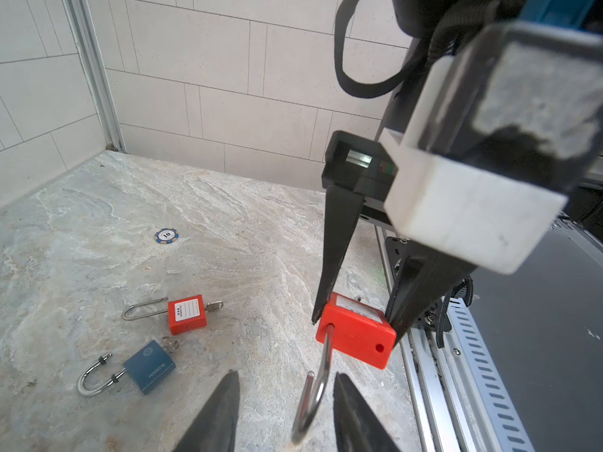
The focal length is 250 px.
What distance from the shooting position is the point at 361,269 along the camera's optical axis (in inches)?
18.76

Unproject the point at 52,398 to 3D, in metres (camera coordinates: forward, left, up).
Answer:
(0.243, 0.266, -0.172)

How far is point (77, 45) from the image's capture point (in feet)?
1.854

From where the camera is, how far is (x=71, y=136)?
1.907 feet

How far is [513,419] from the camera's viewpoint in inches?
12.46

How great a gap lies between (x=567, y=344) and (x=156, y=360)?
0.611 meters

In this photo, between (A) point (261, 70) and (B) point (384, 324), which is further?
(A) point (261, 70)

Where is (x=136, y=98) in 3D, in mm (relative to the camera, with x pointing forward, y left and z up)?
(649, 431, 311)

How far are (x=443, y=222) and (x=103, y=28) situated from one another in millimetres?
819

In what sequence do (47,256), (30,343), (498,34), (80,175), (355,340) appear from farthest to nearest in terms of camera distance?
(80,175), (47,256), (30,343), (355,340), (498,34)

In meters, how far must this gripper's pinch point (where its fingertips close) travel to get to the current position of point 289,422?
0.232

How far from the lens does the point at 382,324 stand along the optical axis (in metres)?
0.135

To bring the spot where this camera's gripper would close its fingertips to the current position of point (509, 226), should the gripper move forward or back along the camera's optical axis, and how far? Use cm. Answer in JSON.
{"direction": "back", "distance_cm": 3.1}

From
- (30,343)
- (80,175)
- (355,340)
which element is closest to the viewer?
(355,340)

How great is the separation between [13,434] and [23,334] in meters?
0.115

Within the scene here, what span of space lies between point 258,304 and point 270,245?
0.131 metres

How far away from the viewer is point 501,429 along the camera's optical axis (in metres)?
0.303

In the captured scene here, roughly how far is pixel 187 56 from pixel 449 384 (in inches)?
30.41

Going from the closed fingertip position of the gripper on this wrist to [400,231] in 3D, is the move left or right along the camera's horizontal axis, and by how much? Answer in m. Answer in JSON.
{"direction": "right", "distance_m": 0.034}

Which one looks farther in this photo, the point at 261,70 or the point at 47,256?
the point at 261,70

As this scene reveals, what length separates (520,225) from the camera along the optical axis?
2.36 inches

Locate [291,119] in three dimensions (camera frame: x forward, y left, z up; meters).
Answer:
(0.655, 0.029, 0.250)

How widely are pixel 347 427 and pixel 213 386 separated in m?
0.269

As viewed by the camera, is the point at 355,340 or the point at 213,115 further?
the point at 213,115

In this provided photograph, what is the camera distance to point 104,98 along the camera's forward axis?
0.637 m

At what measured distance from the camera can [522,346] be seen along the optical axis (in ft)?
1.325

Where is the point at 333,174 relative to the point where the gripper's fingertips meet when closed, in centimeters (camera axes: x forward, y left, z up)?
(5.5, -2.5, 8.2)
